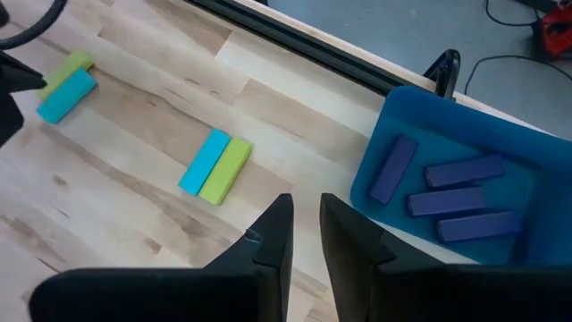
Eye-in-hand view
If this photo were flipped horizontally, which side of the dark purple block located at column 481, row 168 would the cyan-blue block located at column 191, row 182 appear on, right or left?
Right.
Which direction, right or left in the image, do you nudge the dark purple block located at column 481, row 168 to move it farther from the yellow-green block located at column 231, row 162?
Right.
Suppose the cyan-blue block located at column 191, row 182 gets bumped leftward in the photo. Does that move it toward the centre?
No.
